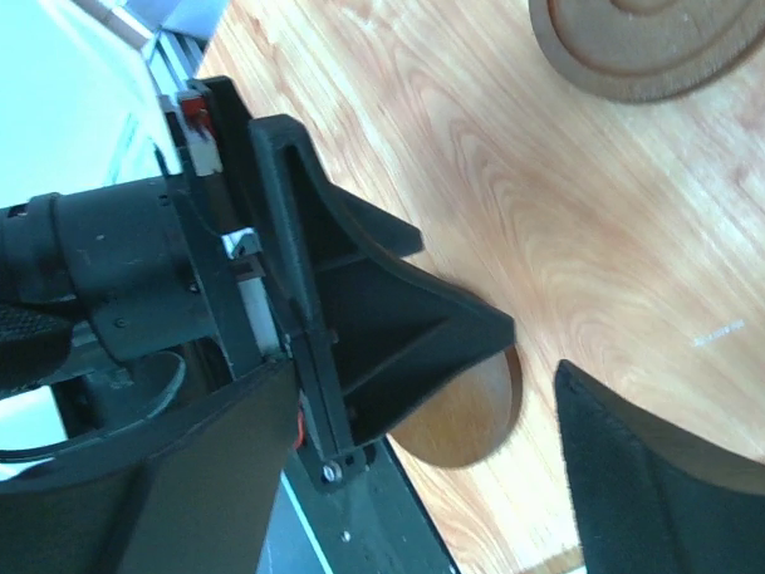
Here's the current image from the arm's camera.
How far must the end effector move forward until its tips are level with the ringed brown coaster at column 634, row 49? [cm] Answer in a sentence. The gripper's remaining advance to be level with the ringed brown coaster at column 634, row 49 is 14.3 cm.
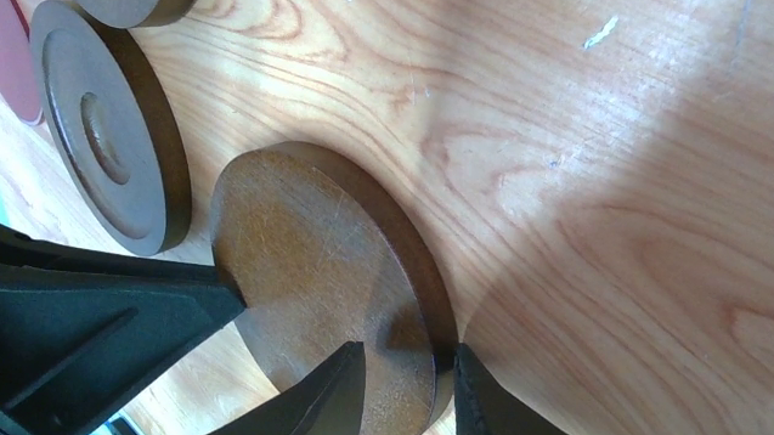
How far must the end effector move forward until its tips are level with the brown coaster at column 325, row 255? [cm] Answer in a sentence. The gripper's remaining advance to be level with the brown coaster at column 325, row 255 is 2.6 cm.
